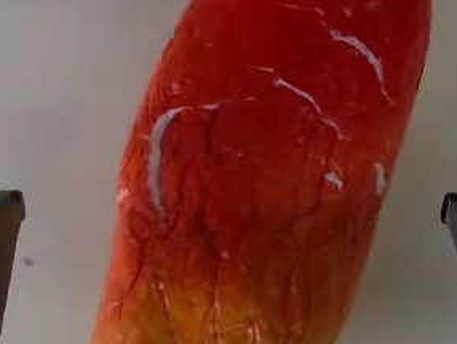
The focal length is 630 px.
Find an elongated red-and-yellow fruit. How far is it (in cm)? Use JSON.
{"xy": [272, 119], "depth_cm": 10.0}
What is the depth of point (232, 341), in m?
0.099
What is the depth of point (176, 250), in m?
0.100
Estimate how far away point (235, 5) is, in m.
0.104
